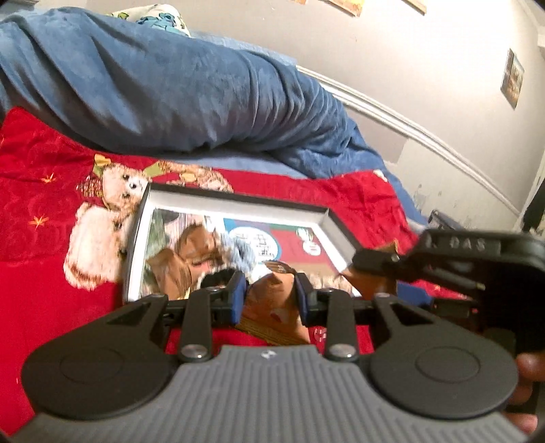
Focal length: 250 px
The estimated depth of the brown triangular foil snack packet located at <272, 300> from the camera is 129 mm.
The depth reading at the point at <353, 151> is 825 mm.
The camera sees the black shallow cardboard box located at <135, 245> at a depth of 247 mm.
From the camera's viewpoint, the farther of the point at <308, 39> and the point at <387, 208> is the point at <308, 39>.
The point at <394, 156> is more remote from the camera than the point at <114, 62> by 905 mm.
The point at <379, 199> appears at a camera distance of 641 mm.
